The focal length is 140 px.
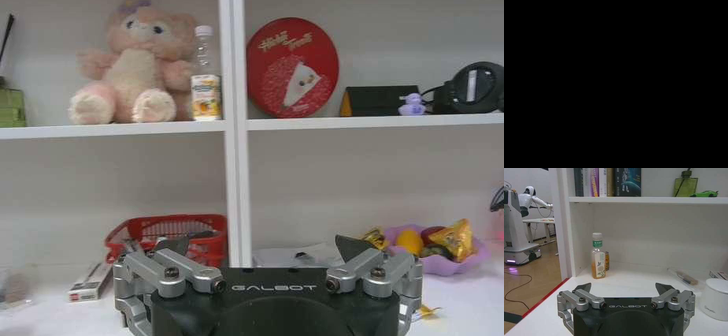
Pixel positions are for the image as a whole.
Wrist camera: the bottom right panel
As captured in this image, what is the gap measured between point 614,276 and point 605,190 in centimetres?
37.3

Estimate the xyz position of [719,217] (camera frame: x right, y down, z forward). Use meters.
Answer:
(0.473, -0.164, 0.627)

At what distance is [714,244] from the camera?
0.67 metres

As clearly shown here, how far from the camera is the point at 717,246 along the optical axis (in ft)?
2.18

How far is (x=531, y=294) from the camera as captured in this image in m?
1.71

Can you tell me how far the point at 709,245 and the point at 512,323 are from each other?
67.57 inches

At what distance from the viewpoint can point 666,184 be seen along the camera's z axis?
25.08 inches

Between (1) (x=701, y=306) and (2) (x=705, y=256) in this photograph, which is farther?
(2) (x=705, y=256)

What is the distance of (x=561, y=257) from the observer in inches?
35.28

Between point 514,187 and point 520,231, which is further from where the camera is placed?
point 514,187

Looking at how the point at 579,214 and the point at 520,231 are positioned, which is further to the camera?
the point at 520,231

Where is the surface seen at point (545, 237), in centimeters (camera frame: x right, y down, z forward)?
(-238.7, -53.2, 454.3)

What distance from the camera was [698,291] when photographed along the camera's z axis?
1.760 ft

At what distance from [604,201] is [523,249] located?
2616 millimetres

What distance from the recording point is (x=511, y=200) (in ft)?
7.35

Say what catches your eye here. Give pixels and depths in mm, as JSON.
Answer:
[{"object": "green-capped bottle", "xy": [598, 259], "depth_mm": 589}]

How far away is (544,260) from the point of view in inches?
110.37

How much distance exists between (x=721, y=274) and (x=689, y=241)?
0.680 ft
